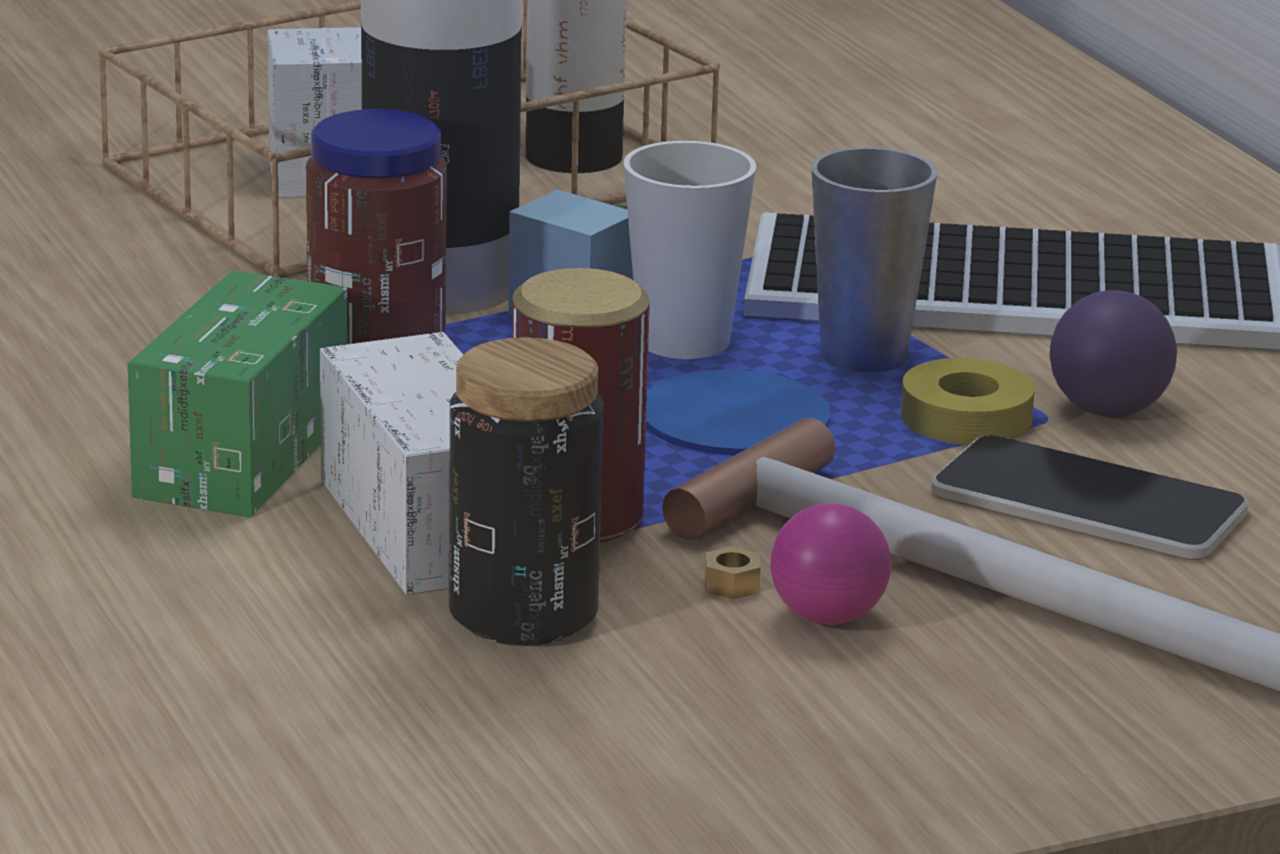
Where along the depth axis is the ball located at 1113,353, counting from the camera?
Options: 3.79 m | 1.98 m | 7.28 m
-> 1.98 m
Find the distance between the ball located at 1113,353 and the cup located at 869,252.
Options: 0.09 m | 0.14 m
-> 0.14 m
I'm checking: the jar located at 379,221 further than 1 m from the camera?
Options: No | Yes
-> Yes
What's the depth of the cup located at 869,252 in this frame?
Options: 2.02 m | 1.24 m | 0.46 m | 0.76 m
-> 2.02 m
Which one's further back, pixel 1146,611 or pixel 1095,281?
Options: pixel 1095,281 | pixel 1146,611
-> pixel 1095,281
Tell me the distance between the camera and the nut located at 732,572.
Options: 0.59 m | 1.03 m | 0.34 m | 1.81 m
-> 1.81 m
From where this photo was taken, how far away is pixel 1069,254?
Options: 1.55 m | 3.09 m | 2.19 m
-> 2.19 m
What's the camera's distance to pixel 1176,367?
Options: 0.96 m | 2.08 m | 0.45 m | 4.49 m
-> 2.08 m
